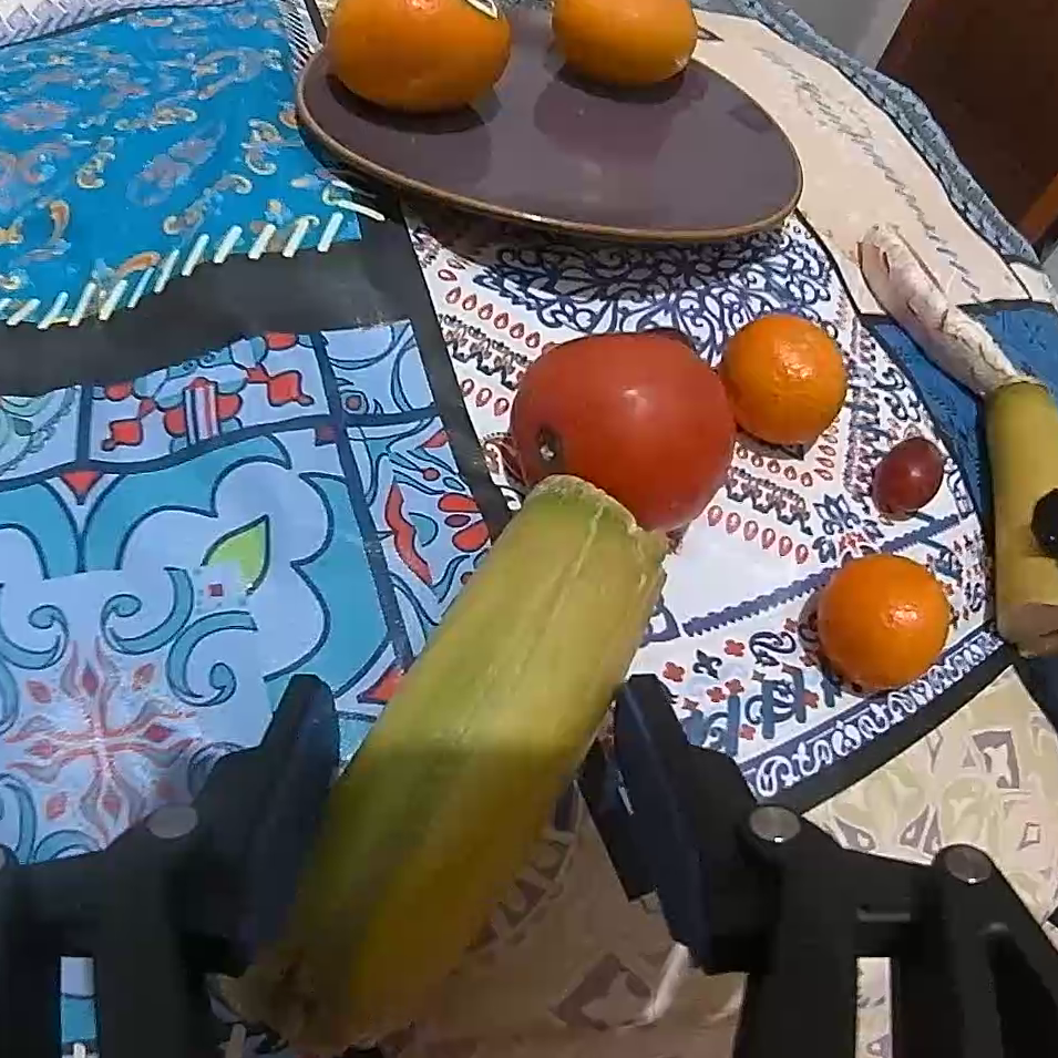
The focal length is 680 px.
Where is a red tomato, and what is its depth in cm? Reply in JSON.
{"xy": [624, 425], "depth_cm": 13.1}
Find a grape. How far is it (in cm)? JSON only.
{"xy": [908, 475], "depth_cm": 16.6}
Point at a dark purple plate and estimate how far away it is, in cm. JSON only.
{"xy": [624, 160], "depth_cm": 22.7}
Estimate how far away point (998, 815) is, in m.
0.128
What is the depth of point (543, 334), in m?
0.184
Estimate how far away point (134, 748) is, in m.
0.115
